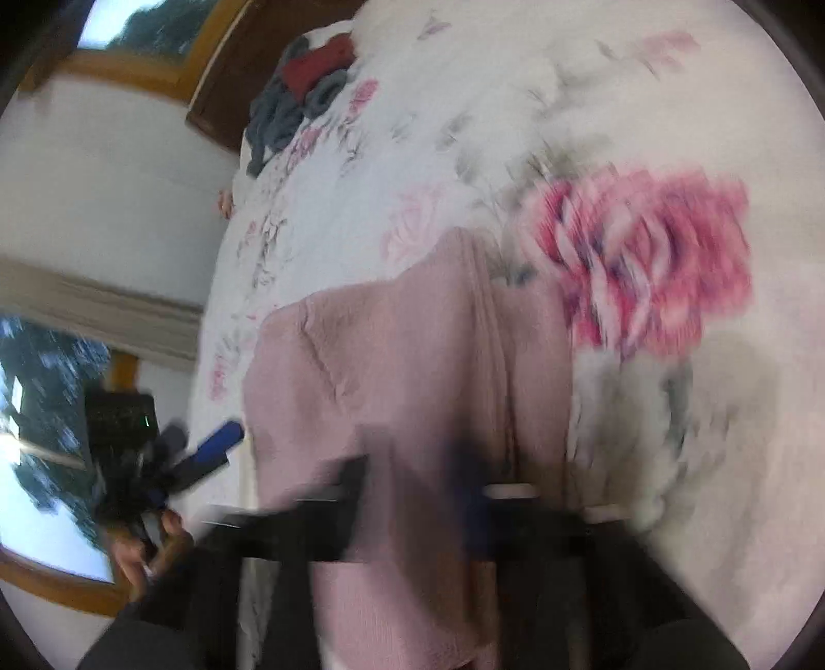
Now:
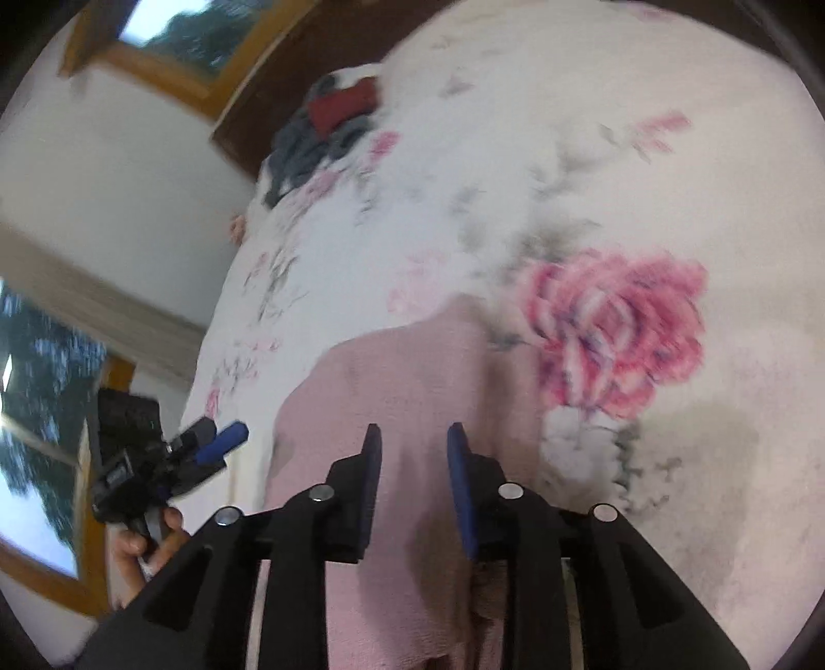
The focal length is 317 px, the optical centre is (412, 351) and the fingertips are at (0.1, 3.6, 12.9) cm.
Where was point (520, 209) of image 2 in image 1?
[518, 131]
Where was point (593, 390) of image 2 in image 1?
[629, 328]
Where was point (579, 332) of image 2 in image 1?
[607, 259]
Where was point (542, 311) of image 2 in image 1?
[560, 236]
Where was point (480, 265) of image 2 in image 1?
[481, 194]
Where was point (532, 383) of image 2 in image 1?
[555, 324]
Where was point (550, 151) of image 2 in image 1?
[545, 70]
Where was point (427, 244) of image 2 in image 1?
[420, 181]
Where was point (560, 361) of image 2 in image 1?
[586, 294]
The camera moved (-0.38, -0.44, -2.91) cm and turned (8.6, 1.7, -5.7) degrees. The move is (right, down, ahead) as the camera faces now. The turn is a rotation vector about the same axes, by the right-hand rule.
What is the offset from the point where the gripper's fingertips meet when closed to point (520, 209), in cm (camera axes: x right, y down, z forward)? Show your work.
In image 1: (518, 131)
Lens distortion: too large to triangulate
Depth ≈ 21.6 cm
Right of the camera ≈ 8.2 cm
Down from the camera ≈ -10.9 cm
Offset = (right, down, depth) − fingertips = (8.2, -10.9, 21.6) − (0.1, 3.6, 12.9) = (8.1, -14.5, 8.7) cm
Between the fingers? no
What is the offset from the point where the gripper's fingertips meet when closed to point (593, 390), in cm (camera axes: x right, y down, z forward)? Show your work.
In image 1: (629, 328)
Lens distortion: too large to triangulate
Depth ≈ 13.5 cm
Right of the camera ≈ 8.8 cm
Down from the camera ≈ 1.9 cm
Offset = (right, down, depth) − fingertips = (8.8, 1.9, 13.5) − (0.1, 3.6, 12.9) = (8.7, -1.7, 0.6) cm
Between the fingers? no
